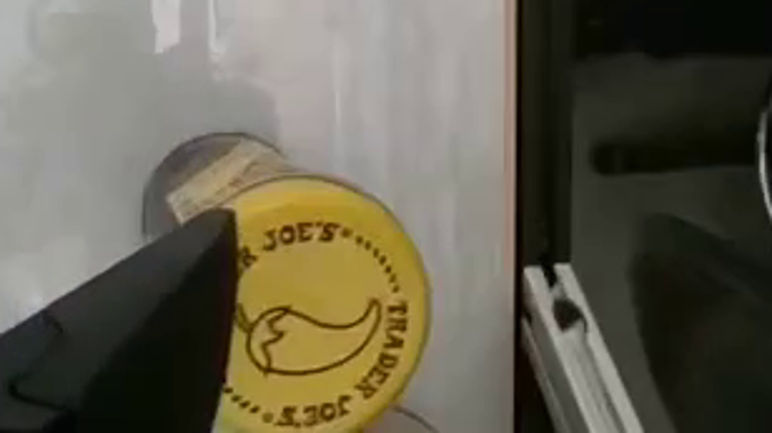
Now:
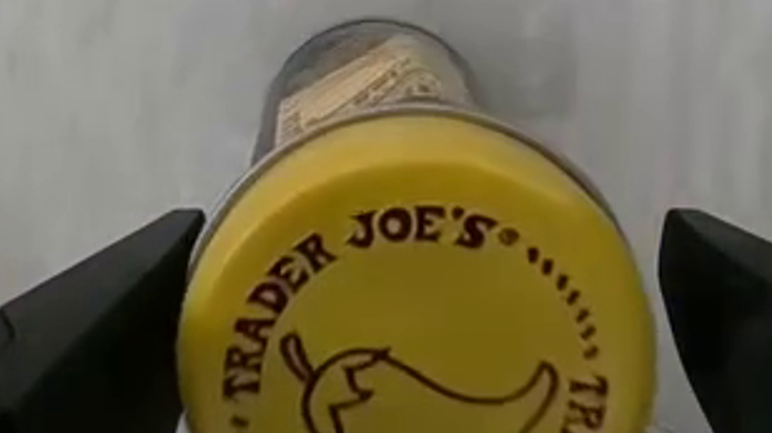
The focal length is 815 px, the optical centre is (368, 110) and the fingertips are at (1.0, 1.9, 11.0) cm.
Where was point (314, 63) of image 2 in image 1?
[184, 167]
